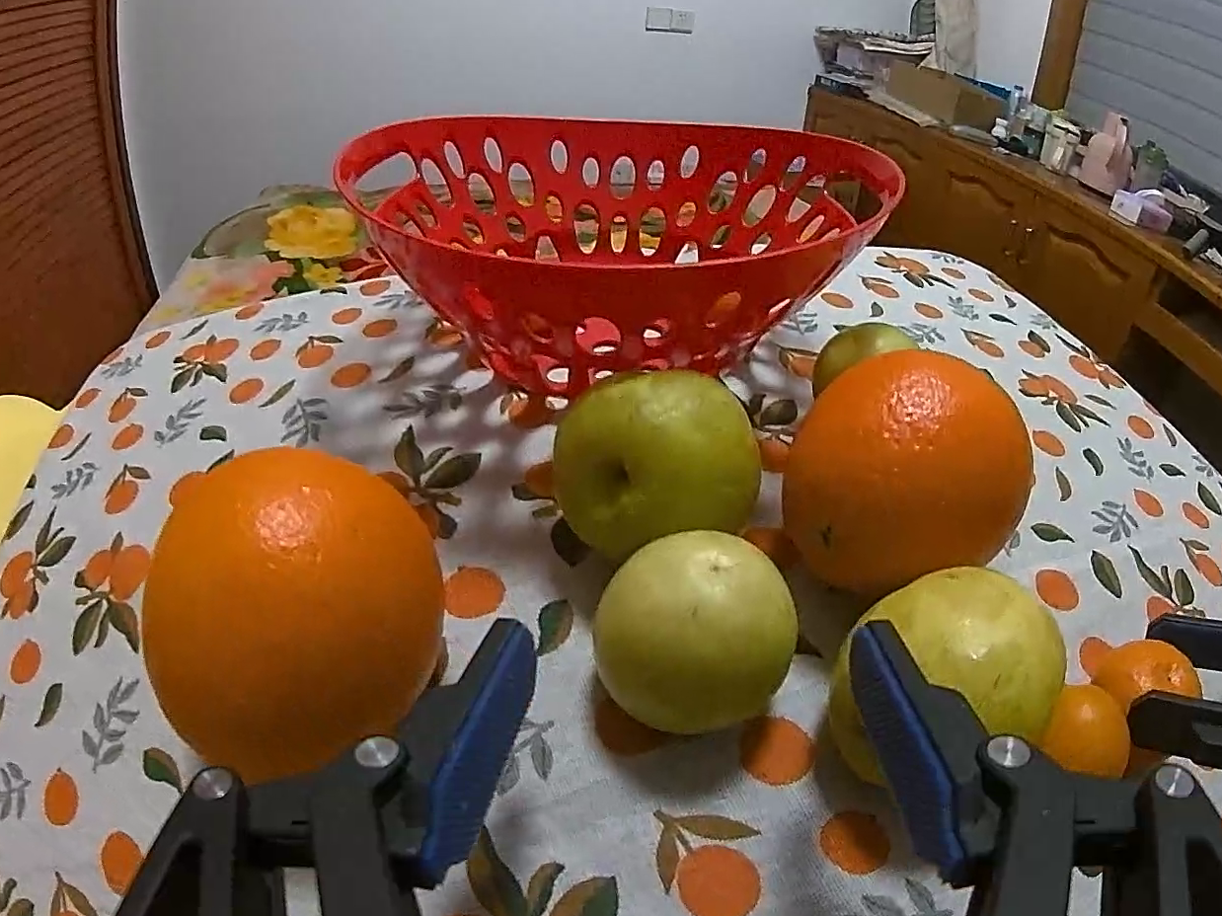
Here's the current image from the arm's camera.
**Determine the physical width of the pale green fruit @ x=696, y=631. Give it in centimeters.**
4.8 centimeters

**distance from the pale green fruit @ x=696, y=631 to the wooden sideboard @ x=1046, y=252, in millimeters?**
1499 millimeters

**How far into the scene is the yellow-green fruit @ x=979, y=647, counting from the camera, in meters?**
0.118 meters

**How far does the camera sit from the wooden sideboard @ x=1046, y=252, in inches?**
48.3 inches

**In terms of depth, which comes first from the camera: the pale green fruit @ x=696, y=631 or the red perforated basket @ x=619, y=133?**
the pale green fruit

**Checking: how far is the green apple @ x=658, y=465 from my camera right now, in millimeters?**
157 millimeters

